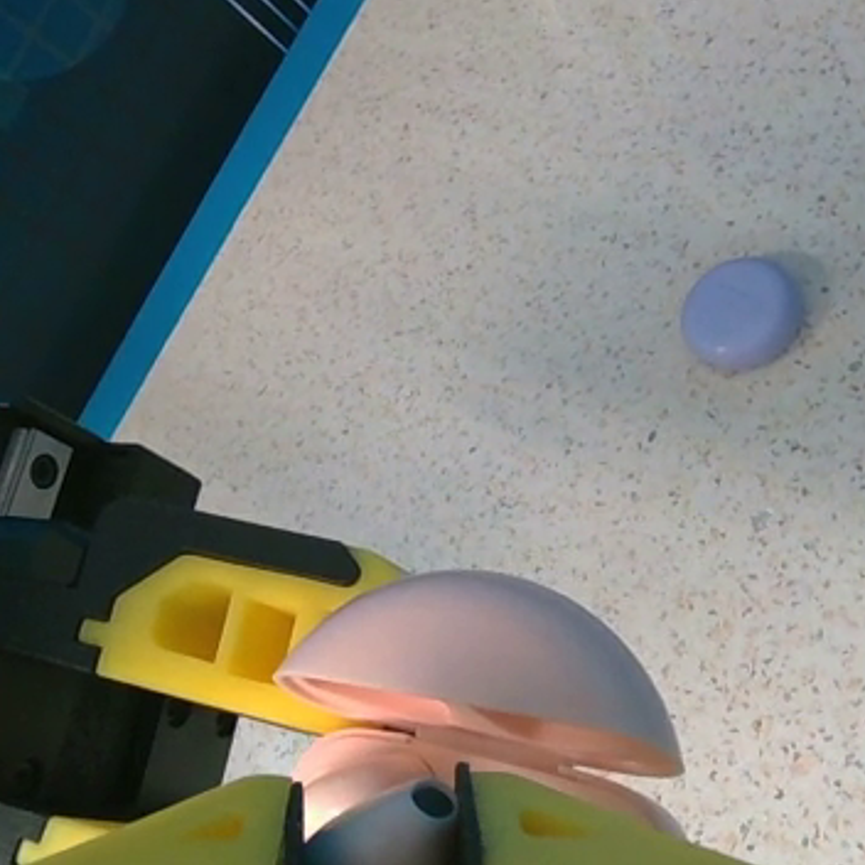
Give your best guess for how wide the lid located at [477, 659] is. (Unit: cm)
About 2.1 cm.
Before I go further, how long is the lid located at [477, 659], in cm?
About 3.8 cm.
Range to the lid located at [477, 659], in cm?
About 10.1 cm.
